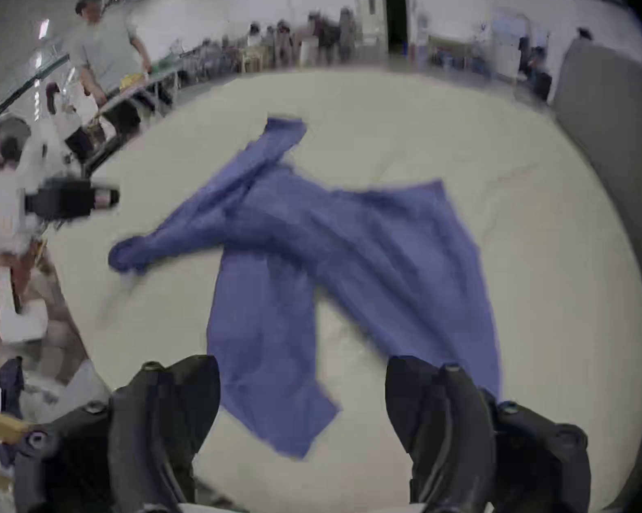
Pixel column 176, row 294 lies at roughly 260 mm from the camera.
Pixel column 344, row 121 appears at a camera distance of 499 mm.
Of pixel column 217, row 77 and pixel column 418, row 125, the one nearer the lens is pixel column 418, row 125.
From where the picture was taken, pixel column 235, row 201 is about 324 mm away.
